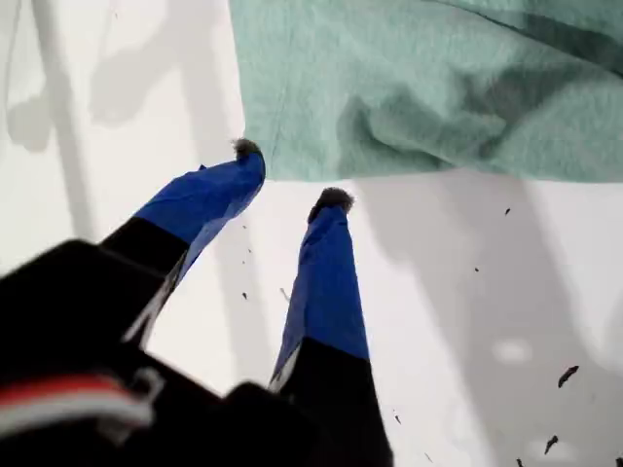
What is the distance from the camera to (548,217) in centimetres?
17.9

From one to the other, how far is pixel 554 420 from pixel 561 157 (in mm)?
107

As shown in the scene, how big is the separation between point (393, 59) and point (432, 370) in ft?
0.459

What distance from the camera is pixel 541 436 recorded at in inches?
7.87

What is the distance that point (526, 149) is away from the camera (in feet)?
0.578

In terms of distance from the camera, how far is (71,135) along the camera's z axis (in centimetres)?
38.3

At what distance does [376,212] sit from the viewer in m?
0.224

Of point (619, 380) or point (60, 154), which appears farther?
point (60, 154)

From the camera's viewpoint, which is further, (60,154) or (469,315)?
(60,154)

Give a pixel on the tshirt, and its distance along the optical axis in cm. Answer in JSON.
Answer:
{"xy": [438, 88], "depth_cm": 18.9}

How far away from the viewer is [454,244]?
0.203 m

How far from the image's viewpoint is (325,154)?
23.5cm

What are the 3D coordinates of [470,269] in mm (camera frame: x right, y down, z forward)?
(68, 15, 201)

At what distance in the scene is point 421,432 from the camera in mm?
235

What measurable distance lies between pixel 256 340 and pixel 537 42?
219 mm

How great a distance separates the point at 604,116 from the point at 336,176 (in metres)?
0.113

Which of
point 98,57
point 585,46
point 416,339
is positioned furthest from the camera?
point 98,57

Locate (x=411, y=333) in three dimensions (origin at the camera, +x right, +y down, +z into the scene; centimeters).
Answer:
(4.8, 4.7, 22.6)
